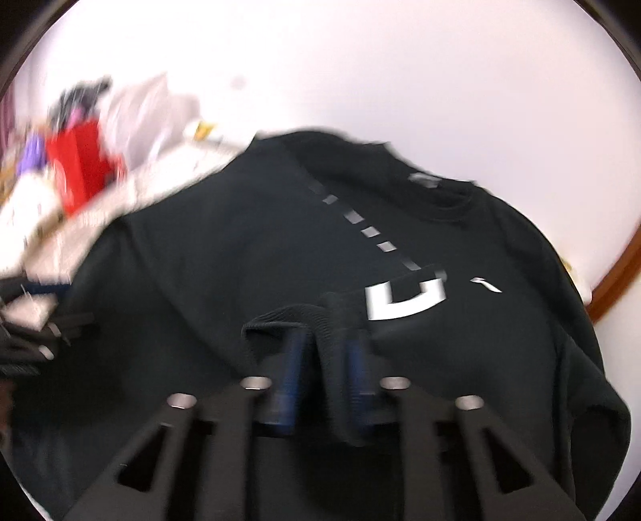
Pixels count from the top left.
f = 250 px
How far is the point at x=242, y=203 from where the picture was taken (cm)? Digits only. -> 25.0
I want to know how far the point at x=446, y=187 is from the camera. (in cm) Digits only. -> 34.3
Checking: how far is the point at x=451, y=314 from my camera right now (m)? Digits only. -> 0.219
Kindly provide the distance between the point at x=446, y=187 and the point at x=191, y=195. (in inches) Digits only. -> 14.1
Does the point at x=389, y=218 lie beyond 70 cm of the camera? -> Nope.
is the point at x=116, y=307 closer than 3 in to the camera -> Nope.
